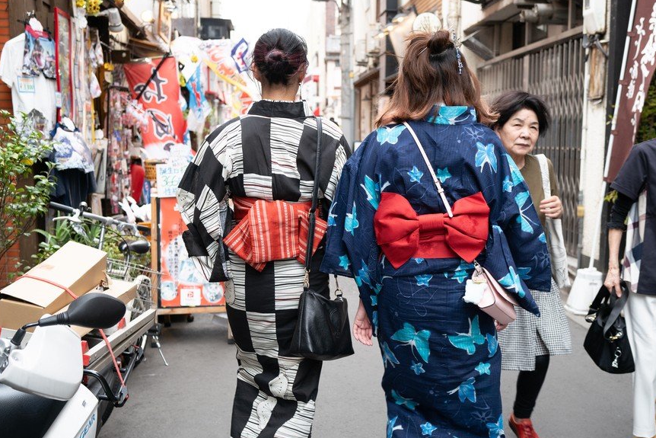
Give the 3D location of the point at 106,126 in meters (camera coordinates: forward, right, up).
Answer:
(10.30, -3.03, 1.27)

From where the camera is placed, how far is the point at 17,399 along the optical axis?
248 centimetres

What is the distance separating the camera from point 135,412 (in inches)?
193

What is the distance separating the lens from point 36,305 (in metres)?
3.75

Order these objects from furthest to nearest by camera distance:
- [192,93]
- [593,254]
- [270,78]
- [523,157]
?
[192,93] → [593,254] → [523,157] → [270,78]

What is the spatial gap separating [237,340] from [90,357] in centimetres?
90

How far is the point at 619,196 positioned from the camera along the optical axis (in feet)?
13.6

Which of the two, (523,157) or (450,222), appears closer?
(450,222)

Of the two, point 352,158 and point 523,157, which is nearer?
point 352,158

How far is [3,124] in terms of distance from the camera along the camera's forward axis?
259 inches

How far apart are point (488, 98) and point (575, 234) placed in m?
6.68

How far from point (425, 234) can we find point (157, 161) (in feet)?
27.4

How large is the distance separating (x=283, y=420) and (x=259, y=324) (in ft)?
1.48

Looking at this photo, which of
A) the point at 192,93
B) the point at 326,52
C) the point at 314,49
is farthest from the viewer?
the point at 314,49

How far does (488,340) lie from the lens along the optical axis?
9.78ft

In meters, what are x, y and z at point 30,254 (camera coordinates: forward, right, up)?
(6.89, -2.73, -0.32)

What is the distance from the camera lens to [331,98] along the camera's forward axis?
60.4 metres

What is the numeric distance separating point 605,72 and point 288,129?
6.33m

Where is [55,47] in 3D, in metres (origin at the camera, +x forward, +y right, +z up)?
(7.15, -2.59, 1.62)

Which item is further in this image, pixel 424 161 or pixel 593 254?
pixel 593 254

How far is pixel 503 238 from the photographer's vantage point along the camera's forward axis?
295 cm

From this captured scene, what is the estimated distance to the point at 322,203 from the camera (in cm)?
339

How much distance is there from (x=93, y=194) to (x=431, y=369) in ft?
19.8
